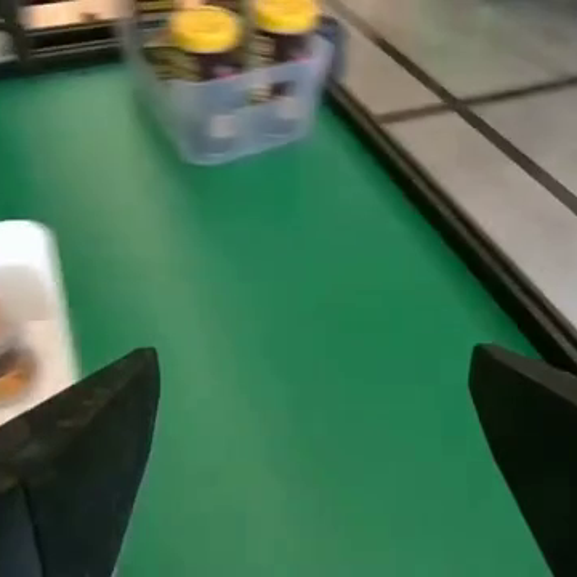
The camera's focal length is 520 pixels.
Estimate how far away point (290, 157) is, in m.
0.467
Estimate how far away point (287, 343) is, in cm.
33.6
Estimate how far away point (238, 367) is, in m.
0.324
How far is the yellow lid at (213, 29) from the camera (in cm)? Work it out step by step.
Real size ≈ 5.0 cm
Edges: (172, 29), (239, 29)
Size in the image = 239 - 172 = 67 px
Depth = focal length * real size / size in the image = 520 * 5.0 / 67 = 38.8 cm
